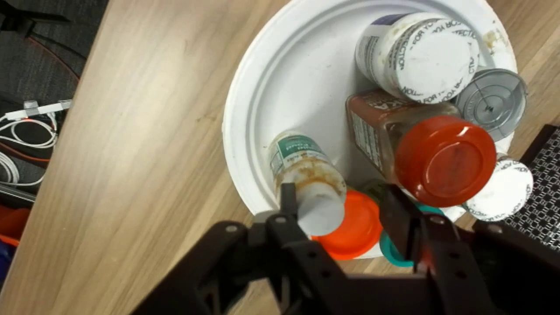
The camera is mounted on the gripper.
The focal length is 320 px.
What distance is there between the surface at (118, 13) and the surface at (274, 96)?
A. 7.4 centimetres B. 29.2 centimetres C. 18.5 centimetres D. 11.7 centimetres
D.
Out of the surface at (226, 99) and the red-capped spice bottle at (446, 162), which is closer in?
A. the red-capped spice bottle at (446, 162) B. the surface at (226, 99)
A.
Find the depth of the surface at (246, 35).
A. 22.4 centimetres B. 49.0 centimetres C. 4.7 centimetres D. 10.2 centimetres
A.
